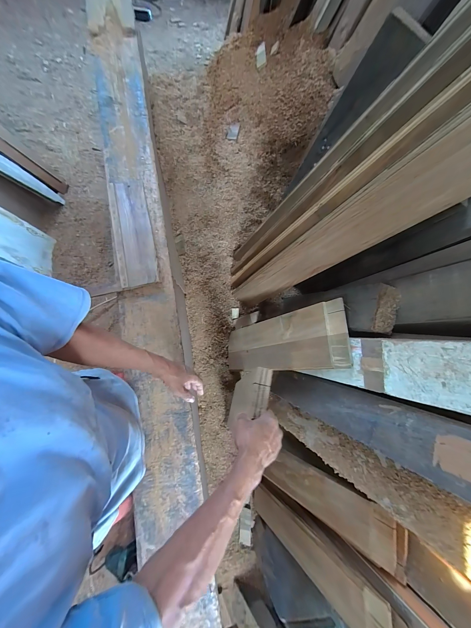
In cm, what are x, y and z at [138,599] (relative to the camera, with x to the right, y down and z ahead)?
(-10.9, 32.2, 26.5)

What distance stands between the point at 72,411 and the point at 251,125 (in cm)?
120.1

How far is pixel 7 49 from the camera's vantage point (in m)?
1.655

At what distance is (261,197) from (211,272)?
41.7 cm

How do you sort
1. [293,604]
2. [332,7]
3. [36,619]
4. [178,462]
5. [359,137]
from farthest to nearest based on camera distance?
[332,7], [293,604], [178,462], [359,137], [36,619]

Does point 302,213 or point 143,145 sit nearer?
point 302,213

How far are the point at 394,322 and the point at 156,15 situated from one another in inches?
108.59

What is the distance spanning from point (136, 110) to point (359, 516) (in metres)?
1.454

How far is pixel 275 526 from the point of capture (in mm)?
890

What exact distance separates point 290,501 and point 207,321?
752mm

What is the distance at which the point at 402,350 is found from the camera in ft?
1.647

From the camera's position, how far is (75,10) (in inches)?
66.70

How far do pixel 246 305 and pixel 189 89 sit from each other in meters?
1.064

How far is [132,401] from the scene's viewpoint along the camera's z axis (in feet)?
2.028

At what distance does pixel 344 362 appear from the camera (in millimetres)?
620

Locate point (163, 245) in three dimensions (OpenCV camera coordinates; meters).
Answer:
(-0.237, -0.227, 0.777)

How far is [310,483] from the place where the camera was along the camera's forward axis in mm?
746

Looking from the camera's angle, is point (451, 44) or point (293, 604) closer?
point (451, 44)

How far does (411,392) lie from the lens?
1.585 ft

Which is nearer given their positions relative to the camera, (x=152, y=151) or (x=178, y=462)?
(x=178, y=462)

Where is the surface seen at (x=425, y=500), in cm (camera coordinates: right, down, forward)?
(38.6, 37.8, 47.7)

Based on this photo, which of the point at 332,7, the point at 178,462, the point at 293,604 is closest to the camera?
the point at 178,462

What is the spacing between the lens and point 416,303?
1.854 feet
